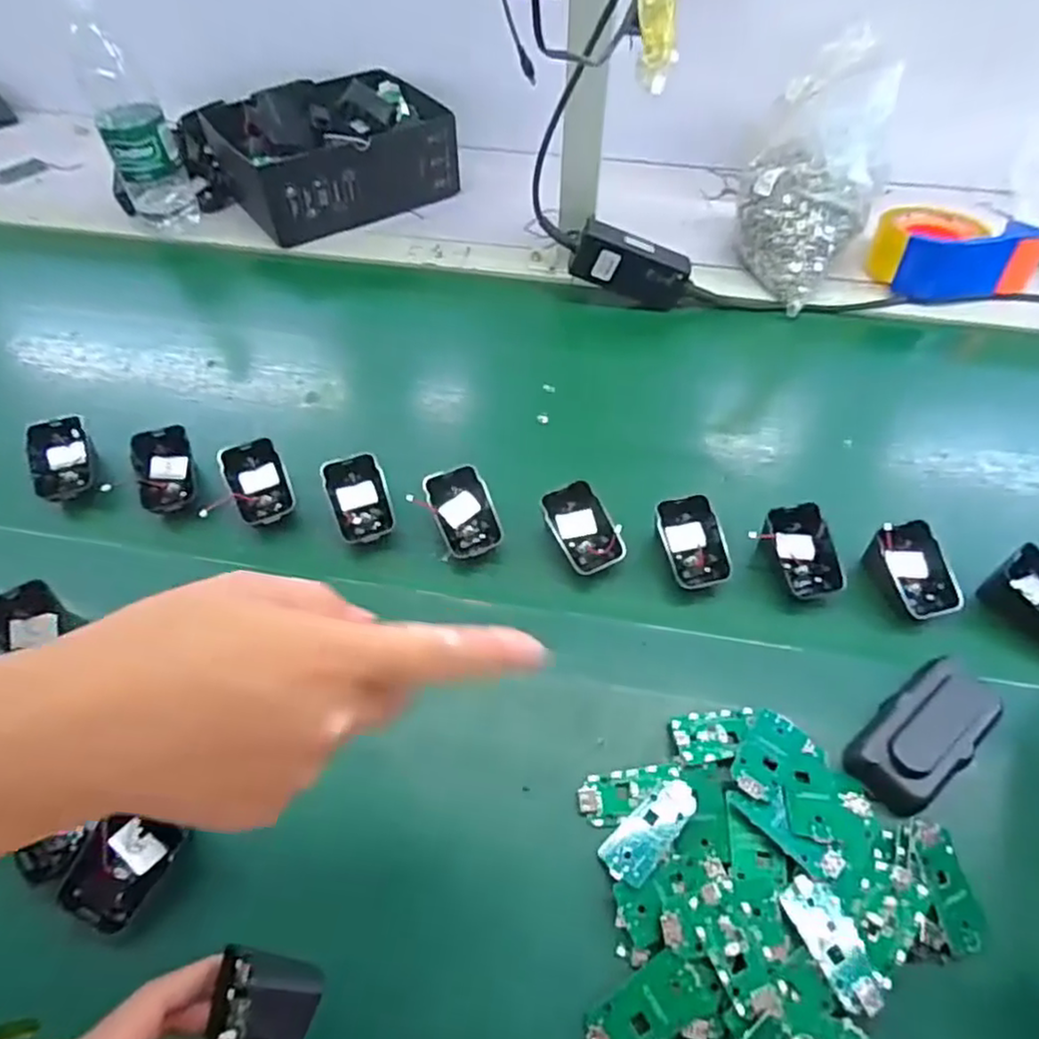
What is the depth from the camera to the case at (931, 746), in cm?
42.0
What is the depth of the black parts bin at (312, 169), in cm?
80.1
